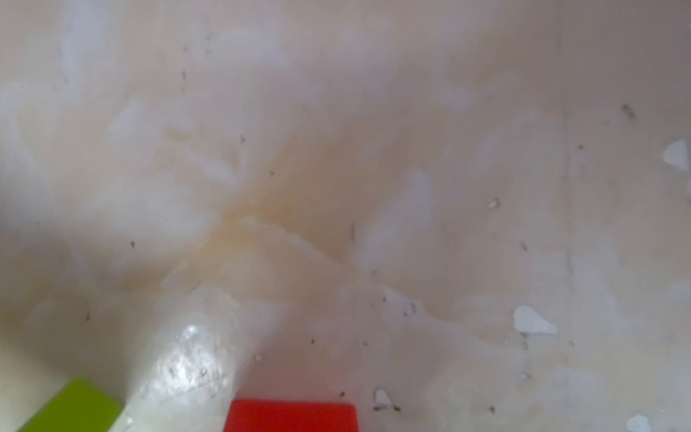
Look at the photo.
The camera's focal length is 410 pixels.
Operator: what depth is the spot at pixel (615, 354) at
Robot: 10.5 cm
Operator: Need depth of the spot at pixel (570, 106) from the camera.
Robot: 9.6 cm
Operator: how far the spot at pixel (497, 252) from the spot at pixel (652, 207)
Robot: 3.3 cm
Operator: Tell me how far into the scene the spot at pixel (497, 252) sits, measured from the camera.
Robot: 10.0 cm
